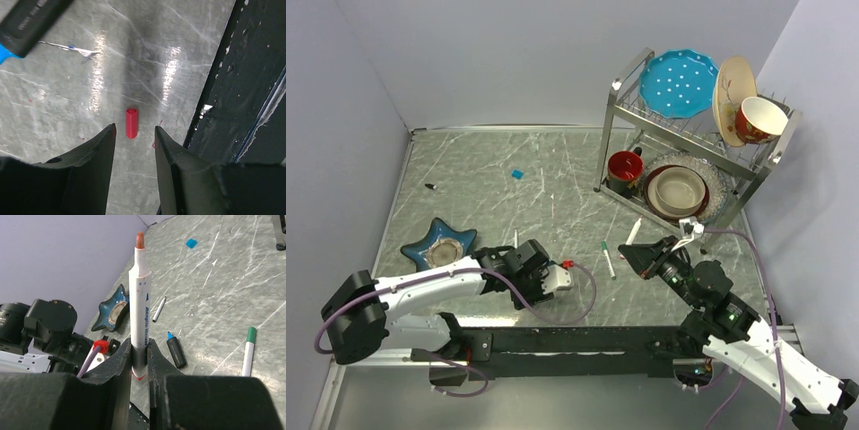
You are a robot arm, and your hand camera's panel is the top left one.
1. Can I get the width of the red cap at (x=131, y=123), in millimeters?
13 mm.
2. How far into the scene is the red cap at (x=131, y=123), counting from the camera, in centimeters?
18.2 cm.
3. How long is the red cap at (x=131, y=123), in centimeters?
3.3 cm.
